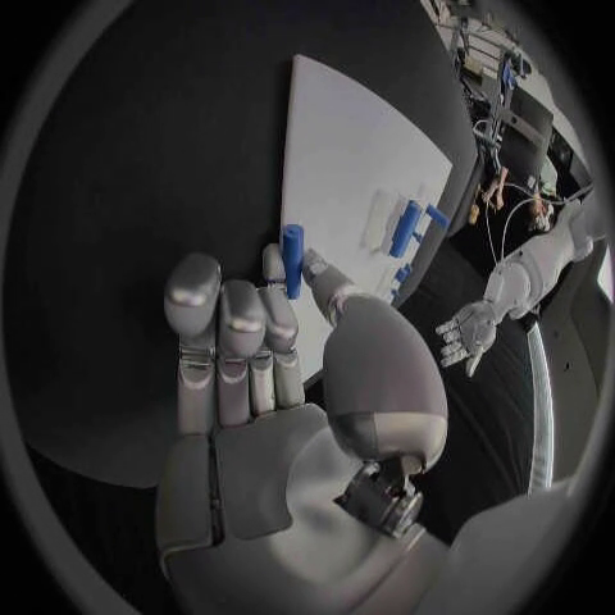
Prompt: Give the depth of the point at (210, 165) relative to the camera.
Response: 0.074 metres

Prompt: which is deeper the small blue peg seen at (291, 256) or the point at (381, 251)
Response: the point at (381, 251)

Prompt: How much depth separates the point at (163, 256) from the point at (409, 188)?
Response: 0.109 metres

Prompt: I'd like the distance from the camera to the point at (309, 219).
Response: 0.132 metres

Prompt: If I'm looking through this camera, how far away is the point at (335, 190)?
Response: 0.131 metres

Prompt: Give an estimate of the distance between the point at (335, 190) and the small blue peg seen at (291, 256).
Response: 0.060 metres

